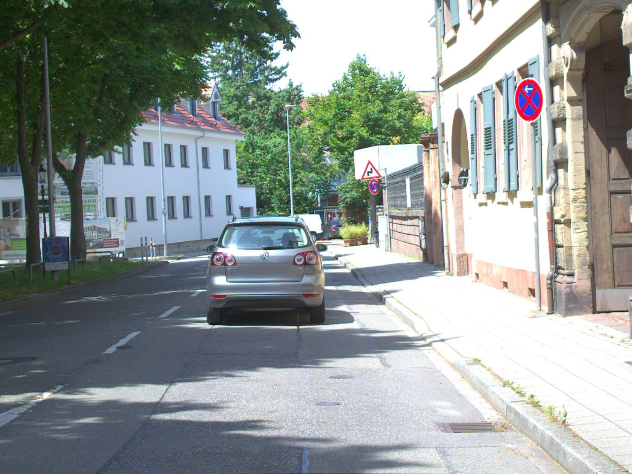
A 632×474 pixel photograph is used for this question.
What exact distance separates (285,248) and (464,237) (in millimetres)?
12568

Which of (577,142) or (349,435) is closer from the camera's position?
(349,435)

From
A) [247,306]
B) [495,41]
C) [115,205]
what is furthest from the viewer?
[115,205]

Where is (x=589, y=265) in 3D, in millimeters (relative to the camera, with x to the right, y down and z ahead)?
(3518, 365, 17349)

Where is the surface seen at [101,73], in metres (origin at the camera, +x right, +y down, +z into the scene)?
(-6.61, -5.00, 41.71)

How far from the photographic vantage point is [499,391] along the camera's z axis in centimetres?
1152

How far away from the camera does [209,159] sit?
78.7 metres

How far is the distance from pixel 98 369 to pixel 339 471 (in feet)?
21.3

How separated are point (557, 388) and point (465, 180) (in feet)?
63.1

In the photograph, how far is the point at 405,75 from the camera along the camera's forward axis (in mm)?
73765

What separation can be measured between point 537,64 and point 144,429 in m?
11.9

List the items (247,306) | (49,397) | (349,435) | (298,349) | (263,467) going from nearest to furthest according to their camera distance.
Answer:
(263,467), (349,435), (49,397), (298,349), (247,306)

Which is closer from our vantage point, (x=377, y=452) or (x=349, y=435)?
(x=377, y=452)

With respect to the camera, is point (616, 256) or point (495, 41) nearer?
point (616, 256)

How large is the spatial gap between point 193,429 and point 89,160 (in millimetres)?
40587

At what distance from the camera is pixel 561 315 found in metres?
17.9

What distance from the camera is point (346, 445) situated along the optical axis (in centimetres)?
929

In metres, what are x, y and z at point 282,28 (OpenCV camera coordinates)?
(-0.78, -4.77, 31.11)

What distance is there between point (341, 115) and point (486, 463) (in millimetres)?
64635

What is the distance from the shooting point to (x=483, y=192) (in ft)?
99.8

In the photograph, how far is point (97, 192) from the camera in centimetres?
6066

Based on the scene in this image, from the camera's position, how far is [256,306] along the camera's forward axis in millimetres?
18852

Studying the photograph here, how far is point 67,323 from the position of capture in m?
22.9
